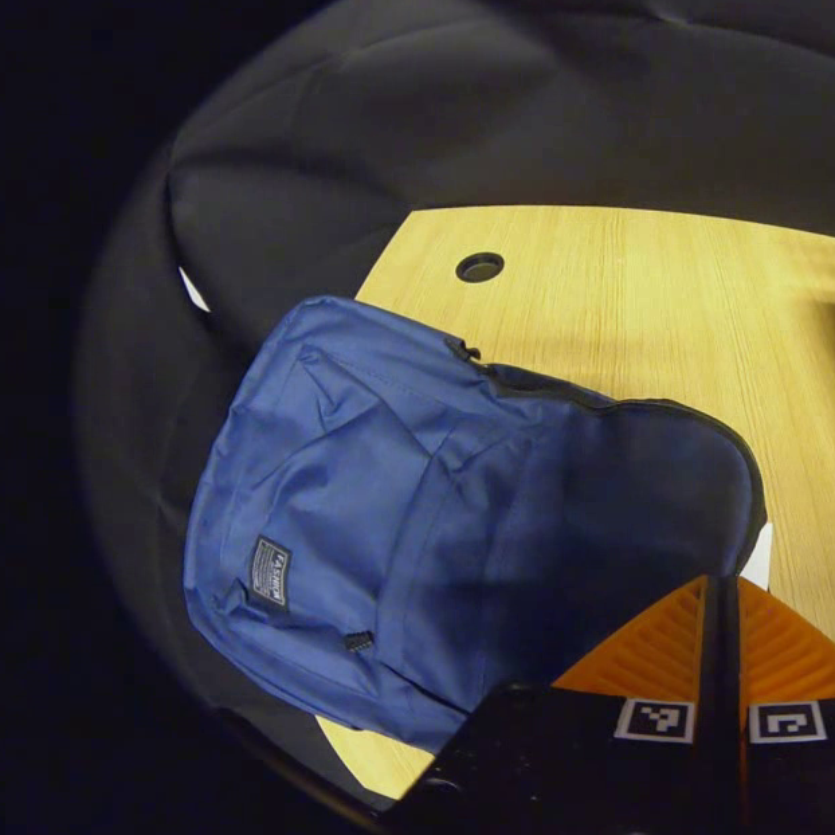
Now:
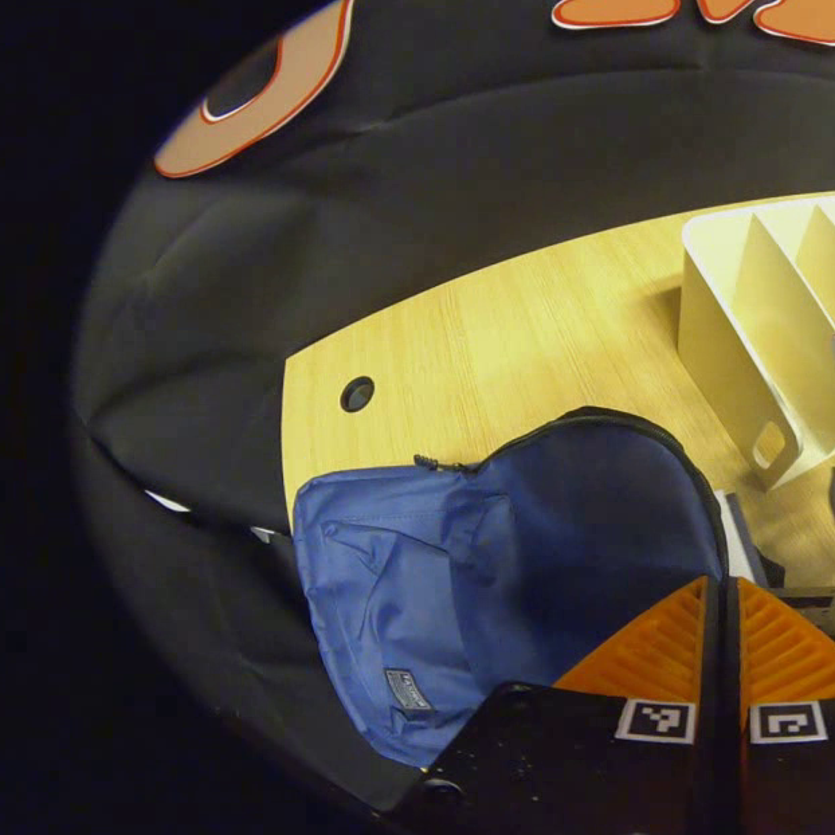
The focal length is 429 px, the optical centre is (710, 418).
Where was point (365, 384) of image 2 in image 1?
[493, 262]
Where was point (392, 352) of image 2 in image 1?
[537, 245]
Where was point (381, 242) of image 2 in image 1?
[593, 132]
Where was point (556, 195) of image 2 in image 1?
[778, 171]
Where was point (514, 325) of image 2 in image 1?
[683, 273]
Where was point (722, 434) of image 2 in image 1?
out of view
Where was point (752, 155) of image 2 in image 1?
out of view
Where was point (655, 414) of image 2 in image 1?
[805, 413]
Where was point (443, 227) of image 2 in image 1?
[660, 149]
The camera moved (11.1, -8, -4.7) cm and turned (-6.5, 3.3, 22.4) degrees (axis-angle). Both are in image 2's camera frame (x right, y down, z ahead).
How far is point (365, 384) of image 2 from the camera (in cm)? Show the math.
Same point in image 1: (493, 262)
Lens distortion: too large to triangulate
Estimated depth ≈ 42.6 cm
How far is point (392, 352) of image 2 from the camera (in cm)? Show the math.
Same point in image 1: (537, 245)
Lens distortion: too large to triangulate
Estimated depth ≈ 45.4 cm
